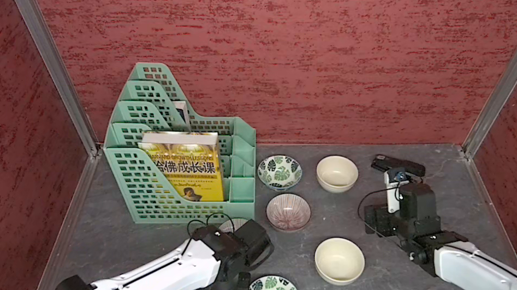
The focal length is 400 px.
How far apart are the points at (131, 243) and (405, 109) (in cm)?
86.3
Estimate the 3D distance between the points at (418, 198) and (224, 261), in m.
0.36
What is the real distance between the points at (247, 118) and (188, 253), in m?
0.69
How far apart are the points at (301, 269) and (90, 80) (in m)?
0.76
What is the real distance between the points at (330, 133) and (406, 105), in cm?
23.7
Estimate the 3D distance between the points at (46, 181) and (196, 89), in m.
0.46
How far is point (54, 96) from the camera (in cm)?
106.8
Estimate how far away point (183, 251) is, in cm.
57.0
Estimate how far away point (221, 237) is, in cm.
62.6
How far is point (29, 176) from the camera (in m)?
0.94
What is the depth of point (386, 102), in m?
1.15
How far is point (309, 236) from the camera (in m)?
1.03
